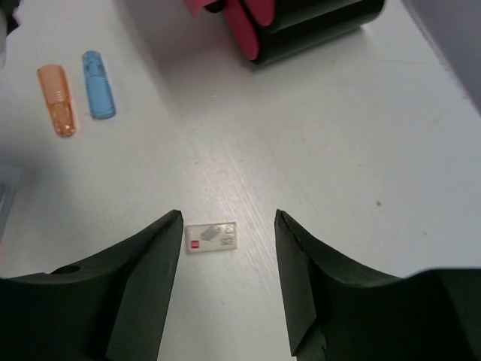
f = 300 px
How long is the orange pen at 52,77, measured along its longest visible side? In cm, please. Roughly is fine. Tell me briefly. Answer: 9 cm end to end.
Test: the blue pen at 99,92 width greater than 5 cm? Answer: Nope
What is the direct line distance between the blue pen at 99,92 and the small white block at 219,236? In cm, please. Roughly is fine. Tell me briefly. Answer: Somewhere around 22 cm.
